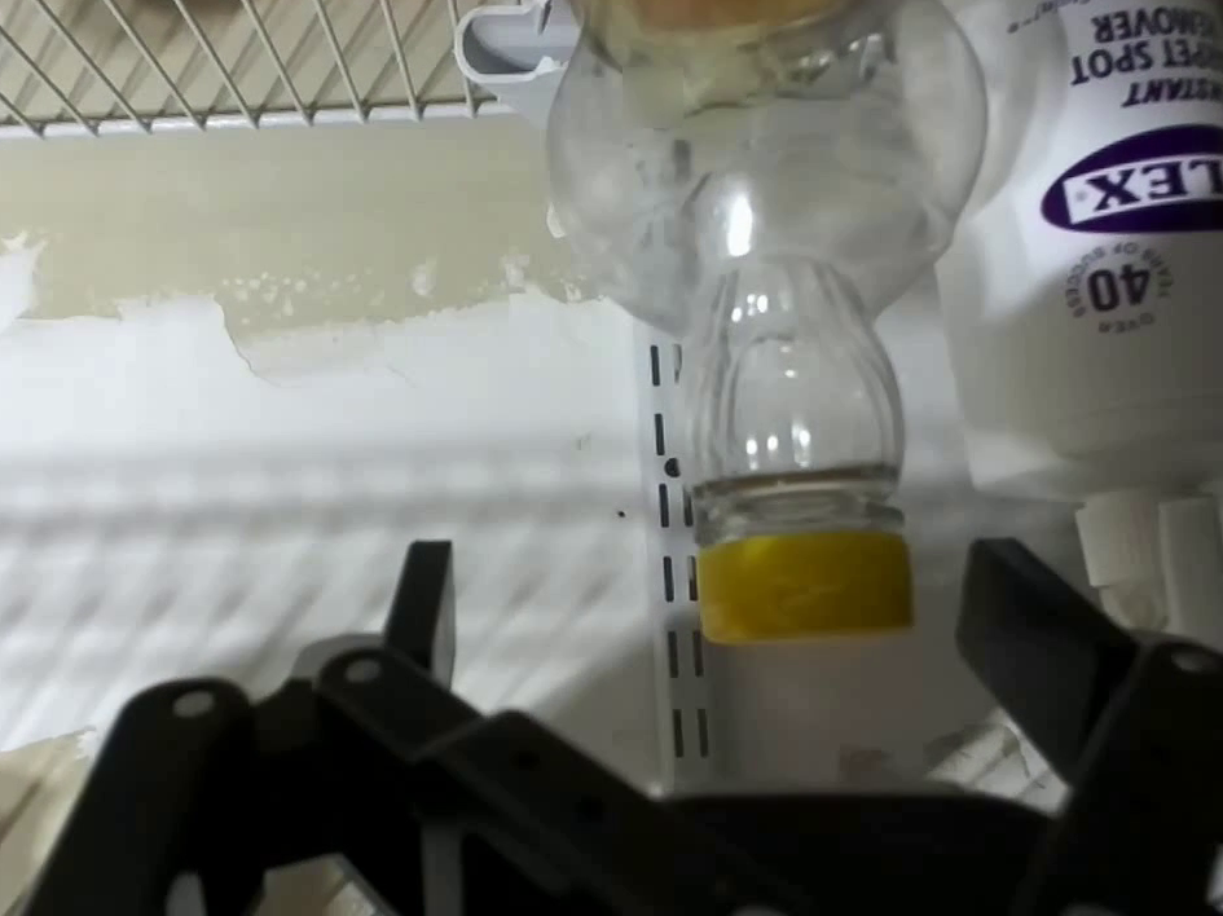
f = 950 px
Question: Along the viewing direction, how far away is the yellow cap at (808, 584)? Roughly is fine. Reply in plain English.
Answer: Looks like 6 inches.

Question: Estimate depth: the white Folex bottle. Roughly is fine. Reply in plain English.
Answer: Around 9 inches.

